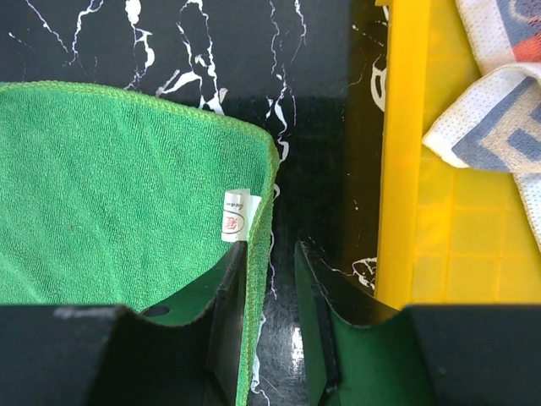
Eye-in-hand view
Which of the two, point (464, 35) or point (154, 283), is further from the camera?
point (154, 283)
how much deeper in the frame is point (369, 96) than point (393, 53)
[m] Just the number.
0.060
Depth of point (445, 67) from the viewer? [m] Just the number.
0.165
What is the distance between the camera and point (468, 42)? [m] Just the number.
0.163
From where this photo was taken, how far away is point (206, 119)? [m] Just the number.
0.181
